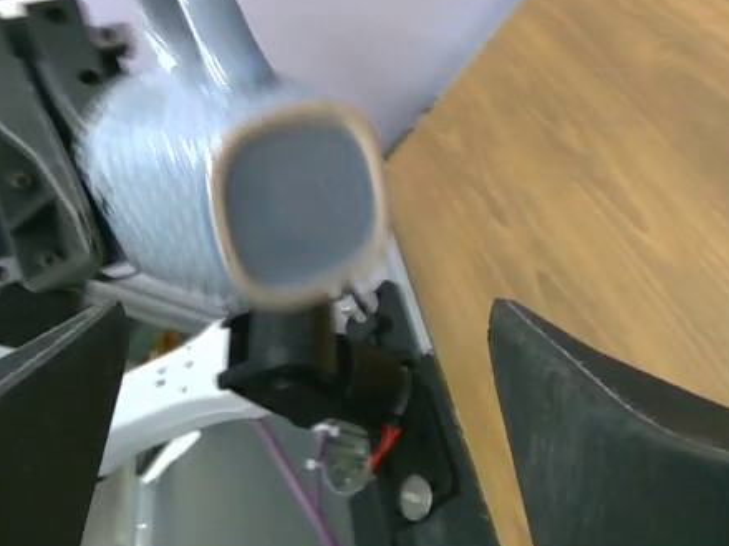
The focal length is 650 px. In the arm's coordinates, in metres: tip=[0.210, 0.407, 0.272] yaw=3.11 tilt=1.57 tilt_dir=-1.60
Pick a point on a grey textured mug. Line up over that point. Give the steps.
Grey textured mug: at (237, 184)
Going straight down, the gripper lands at: (306, 316)
Error right in the picture ≈ 0.019 m (as if seen from straight overhead; perspective puts the point's pixel left of the landing spot)
Error up in the picture ≈ 0.010 m
Picture right, in the arm's axes = (cos(yaw), sin(yaw)) = (cos(3.11), sin(3.11)) = (-1.000, 0.032)
Picture up, in the arm's axes = (-sin(yaw), cos(yaw)) = (-0.032, -1.000)
Move = error right × picture right + error up × picture up = 0.019 × (-1.000, 0.032) + 0.010 × (-0.032, -1.000) = (-0.019, -0.009) m
New position = tip + move = (0.210, 0.407) + (-0.019, -0.009) = (0.191, 0.398) m
Length of the move = √((-0.019)² + (-0.009)²) = 0.021 m
Lined up already (within 0.02 m)? 0.021 ≥ 0.02, so no
